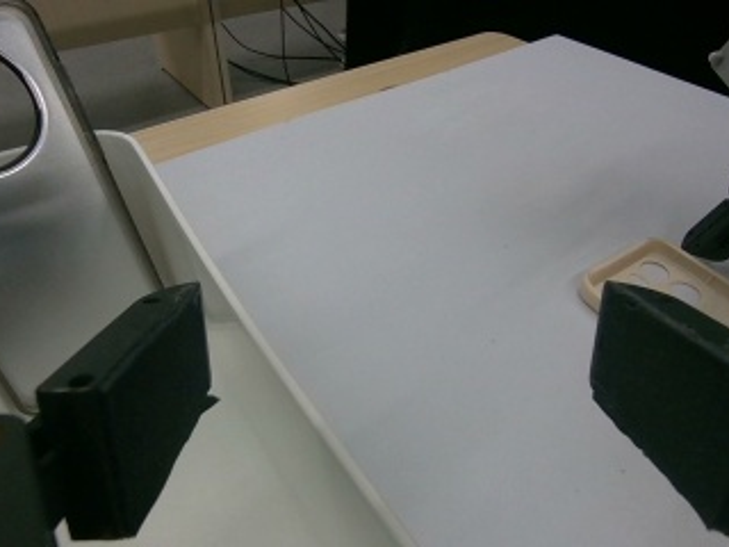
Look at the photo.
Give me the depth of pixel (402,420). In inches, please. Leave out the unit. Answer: 9.3
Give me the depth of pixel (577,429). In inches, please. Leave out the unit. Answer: 9.4
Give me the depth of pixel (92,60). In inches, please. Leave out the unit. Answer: 83.5
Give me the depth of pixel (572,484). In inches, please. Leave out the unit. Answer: 8.6
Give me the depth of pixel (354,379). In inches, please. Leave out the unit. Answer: 9.9
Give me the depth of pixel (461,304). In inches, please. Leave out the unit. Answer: 11.6
